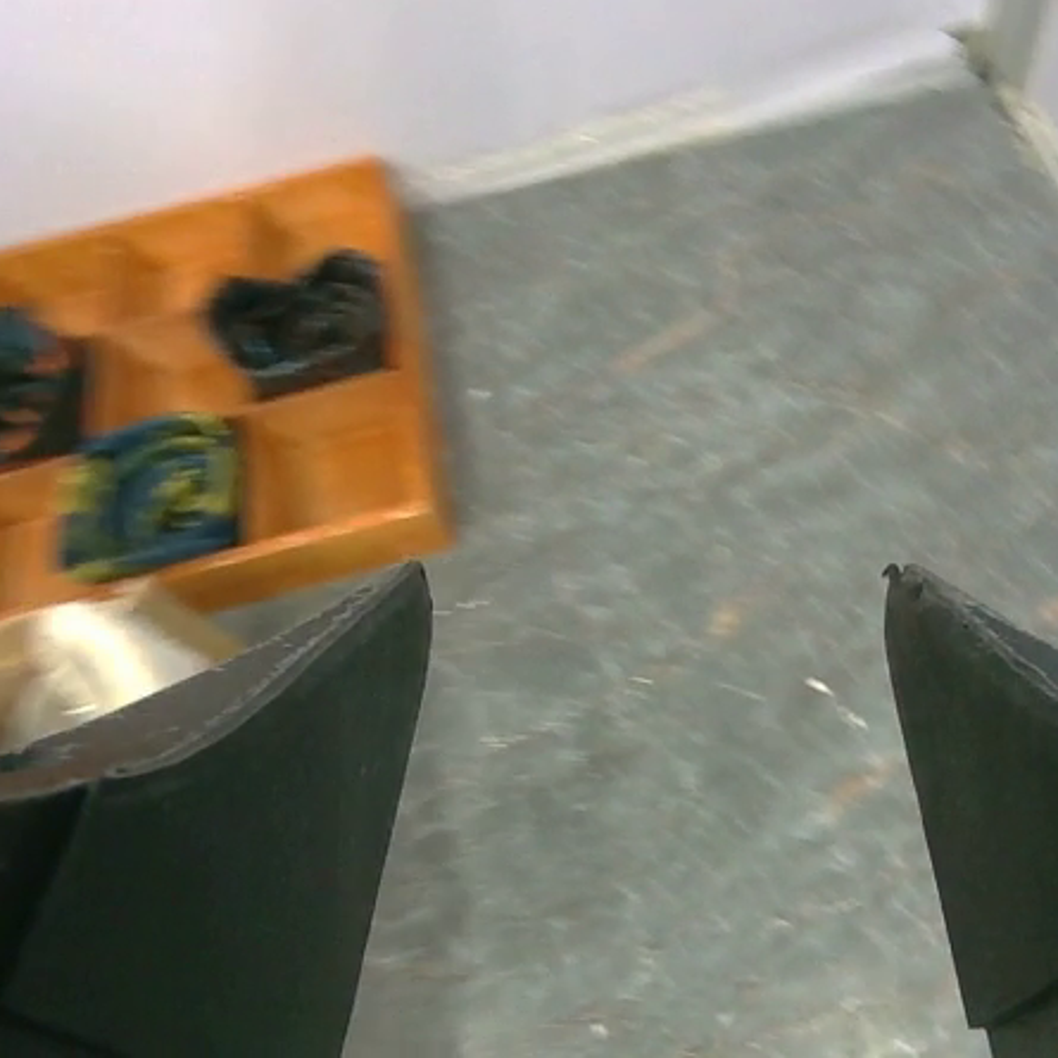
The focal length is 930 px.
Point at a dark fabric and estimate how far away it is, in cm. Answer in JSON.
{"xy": [150, 493], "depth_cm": 48.5}
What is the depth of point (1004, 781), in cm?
9.8
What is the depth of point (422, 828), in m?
0.433
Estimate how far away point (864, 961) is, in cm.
39.1
